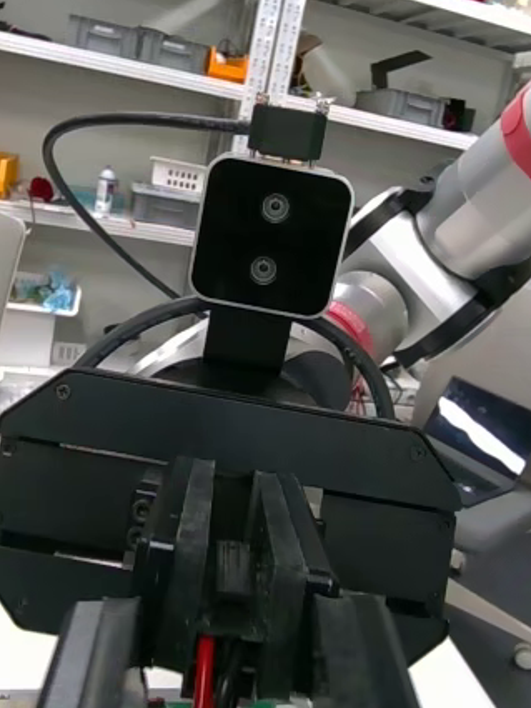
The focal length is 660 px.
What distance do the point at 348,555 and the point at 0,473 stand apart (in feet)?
0.296

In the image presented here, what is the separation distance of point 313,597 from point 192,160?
2893 millimetres

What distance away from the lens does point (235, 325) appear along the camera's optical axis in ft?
0.689

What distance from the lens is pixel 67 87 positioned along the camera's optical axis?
2.693 m

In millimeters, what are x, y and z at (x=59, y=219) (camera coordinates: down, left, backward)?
(-513, 784, -2432)

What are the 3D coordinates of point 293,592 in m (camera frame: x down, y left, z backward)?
(0.035, -0.004, -0.098)

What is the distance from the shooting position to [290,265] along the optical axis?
0.186 m

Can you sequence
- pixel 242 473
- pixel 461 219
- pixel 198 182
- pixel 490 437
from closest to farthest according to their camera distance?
pixel 242 473
pixel 461 219
pixel 490 437
pixel 198 182

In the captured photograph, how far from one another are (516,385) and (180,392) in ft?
5.853

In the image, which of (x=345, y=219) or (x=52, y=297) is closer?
(x=345, y=219)

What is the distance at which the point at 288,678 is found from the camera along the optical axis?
0.099 m

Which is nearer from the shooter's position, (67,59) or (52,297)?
(67,59)

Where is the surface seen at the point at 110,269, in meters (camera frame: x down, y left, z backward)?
(-0.381, 0.694, -2.892)

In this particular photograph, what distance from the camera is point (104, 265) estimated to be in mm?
2880

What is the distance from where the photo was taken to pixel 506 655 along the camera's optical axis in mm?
1812

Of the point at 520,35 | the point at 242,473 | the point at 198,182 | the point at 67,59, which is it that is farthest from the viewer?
the point at 520,35

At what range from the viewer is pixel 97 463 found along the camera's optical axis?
0.546 ft

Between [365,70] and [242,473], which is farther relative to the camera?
[365,70]

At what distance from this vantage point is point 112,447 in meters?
0.165

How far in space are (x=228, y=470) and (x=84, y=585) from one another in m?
0.046

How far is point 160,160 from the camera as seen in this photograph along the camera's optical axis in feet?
8.433

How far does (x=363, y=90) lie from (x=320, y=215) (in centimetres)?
299.8

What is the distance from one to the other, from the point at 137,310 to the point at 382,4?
1751mm
